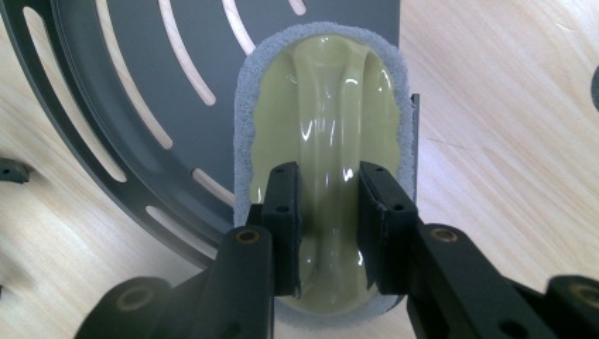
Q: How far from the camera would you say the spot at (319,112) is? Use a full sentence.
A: The depth of the spot at (319,112) is 97 mm.
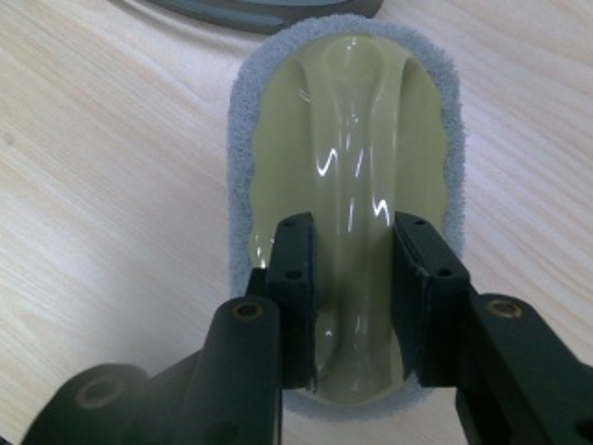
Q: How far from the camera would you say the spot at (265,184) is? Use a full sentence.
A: The depth of the spot at (265,184) is 125 mm.
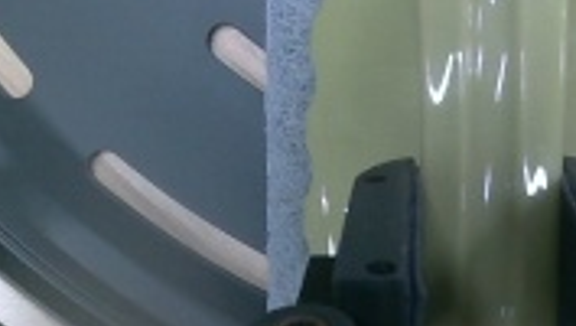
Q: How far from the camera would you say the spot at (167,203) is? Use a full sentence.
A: The depth of the spot at (167,203) is 172 mm.
